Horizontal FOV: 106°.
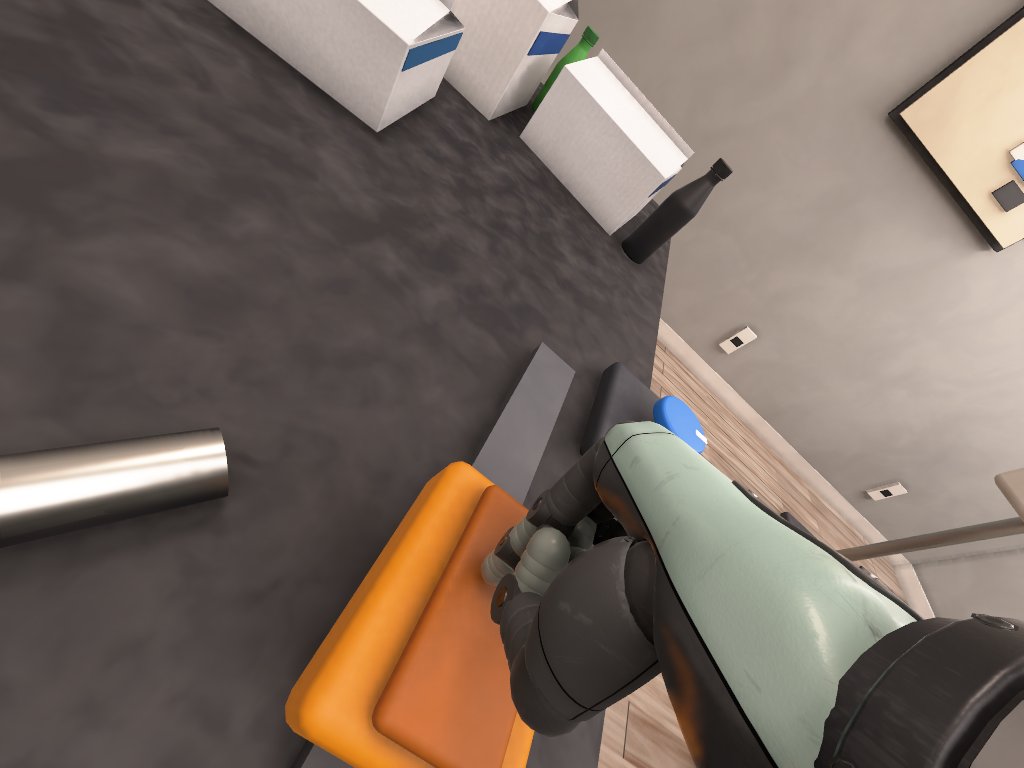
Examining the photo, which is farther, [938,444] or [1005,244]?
[938,444]

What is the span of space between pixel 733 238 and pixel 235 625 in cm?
271.3

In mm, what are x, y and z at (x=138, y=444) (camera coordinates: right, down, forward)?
(-166, 27, 171)

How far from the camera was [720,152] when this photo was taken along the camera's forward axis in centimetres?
206.0

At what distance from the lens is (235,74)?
1.232 feet

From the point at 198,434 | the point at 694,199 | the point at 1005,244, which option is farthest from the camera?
the point at 1005,244

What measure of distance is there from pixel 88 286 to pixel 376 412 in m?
0.172

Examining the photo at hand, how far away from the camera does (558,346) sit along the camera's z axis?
46.4 cm

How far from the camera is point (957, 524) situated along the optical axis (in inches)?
112.35

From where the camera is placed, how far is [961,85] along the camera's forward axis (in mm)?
1605

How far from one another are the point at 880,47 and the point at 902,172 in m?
0.559

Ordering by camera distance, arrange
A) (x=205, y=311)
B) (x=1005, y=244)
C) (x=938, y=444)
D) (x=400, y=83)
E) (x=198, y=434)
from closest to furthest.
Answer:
(x=198, y=434) → (x=205, y=311) → (x=400, y=83) → (x=1005, y=244) → (x=938, y=444)

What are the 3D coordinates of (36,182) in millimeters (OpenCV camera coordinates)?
(-282, -120, 229)

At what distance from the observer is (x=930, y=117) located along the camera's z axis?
5.531 ft

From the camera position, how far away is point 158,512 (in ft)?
0.593

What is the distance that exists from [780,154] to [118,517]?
8.807ft

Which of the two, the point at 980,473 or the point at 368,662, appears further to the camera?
the point at 980,473

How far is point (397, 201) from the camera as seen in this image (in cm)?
42.4

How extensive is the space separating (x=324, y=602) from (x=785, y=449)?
3562mm

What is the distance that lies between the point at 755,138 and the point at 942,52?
67.4 cm

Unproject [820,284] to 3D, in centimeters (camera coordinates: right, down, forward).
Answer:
(180.2, -58.1, 225.8)

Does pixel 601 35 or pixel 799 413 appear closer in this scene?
pixel 601 35

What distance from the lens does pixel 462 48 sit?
644 mm
